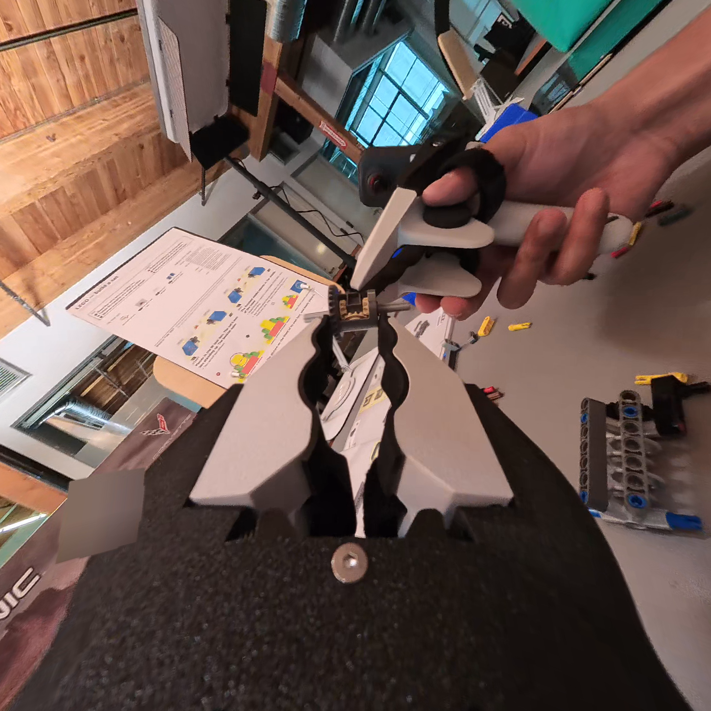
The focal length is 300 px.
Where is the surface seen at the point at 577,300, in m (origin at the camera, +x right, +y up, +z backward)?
(0.182, 0.045, -0.245)

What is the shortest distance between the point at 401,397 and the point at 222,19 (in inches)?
36.87

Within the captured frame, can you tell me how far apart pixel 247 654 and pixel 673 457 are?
0.612 ft

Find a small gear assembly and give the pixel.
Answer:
[352,311]

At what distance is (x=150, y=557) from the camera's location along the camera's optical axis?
54mm

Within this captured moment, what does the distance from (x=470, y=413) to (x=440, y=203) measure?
0.406 feet

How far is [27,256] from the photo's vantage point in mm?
3096

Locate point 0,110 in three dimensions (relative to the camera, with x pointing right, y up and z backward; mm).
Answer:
(-2592, 1791, -2178)

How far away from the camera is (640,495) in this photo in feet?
0.384

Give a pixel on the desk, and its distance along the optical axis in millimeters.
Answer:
(577, 346), 218 millimeters

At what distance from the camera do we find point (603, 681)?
39mm

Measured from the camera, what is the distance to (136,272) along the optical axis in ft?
2.037

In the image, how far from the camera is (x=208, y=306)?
1.896ft

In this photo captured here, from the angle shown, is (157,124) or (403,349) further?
(157,124)

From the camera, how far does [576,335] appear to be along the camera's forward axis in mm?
223

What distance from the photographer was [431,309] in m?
0.195

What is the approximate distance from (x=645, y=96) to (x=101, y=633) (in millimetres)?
296

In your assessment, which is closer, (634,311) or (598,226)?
(598,226)

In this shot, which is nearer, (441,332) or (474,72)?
(441,332)
